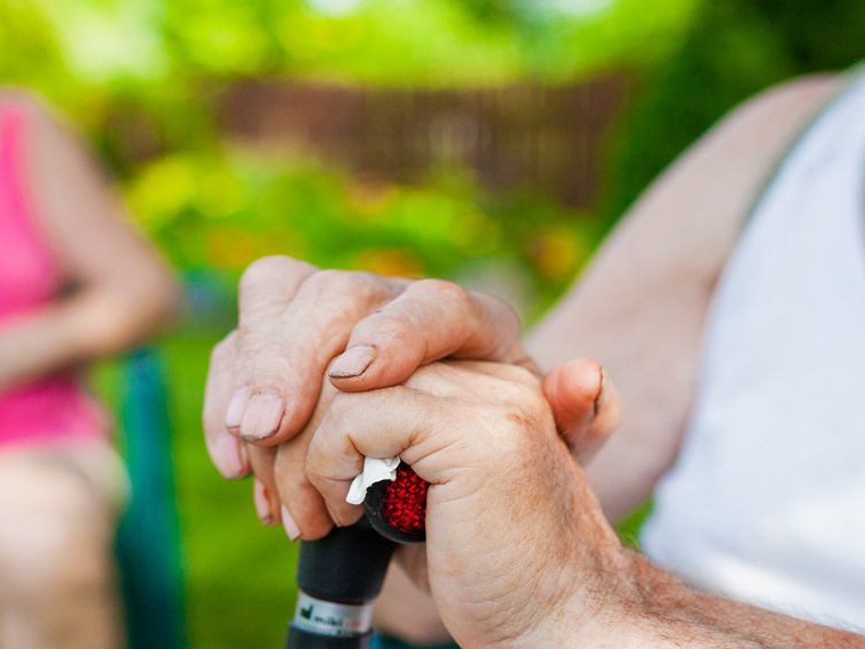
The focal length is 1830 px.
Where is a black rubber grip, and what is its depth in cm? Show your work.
Position in the image: (344, 565)
Opposite edges: (298, 581), (397, 548)
Span in the image = sqrt((397 - 298)**2 + (581 - 548)**2) = 104 px
Physical span ~ 3.6 cm
Distance from the camera = focal length * physical span / span in the image = 1830 * 3.6 / 104 = 63.3 cm
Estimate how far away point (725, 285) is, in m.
0.853
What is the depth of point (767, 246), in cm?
83.6
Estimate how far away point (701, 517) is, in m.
0.822
